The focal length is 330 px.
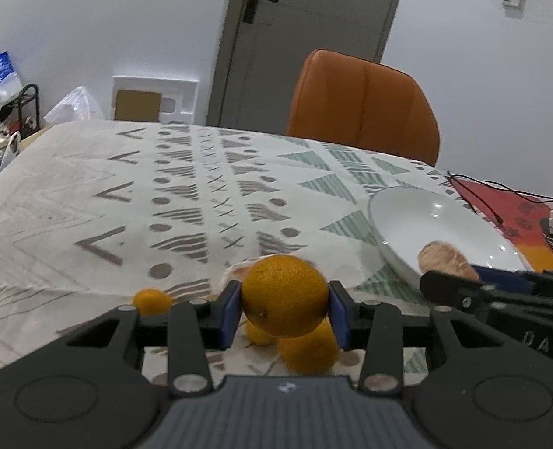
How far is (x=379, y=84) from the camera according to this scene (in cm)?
79.3

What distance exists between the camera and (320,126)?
2.366 feet

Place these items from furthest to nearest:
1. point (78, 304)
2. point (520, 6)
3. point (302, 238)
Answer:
point (520, 6) > point (302, 238) > point (78, 304)

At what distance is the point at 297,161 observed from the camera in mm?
456

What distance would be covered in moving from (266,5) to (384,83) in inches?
37.64

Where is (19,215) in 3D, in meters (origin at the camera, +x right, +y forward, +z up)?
(-0.244, 0.238, 0.005)

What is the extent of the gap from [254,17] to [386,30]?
739 mm

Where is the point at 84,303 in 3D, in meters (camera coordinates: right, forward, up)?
(-0.134, 0.194, -0.056)

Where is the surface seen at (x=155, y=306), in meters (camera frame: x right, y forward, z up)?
(-0.078, 0.196, -0.053)

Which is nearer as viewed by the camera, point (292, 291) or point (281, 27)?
point (292, 291)

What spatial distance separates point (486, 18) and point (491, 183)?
76.4cm

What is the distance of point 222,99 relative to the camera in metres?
1.601

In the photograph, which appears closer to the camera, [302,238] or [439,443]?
[439,443]

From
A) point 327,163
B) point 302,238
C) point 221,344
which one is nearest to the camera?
point 221,344

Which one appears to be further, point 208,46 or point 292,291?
point 208,46

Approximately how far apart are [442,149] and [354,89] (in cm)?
65.8

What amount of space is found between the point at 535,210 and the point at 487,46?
2.377ft

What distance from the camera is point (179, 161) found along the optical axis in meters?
0.389

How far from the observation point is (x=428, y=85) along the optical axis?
126.6 centimetres

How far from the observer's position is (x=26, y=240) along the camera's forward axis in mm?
218

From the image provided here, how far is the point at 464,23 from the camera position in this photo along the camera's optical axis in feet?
3.230

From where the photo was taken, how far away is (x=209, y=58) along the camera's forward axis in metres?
1.464

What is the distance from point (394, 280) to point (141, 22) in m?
1.626
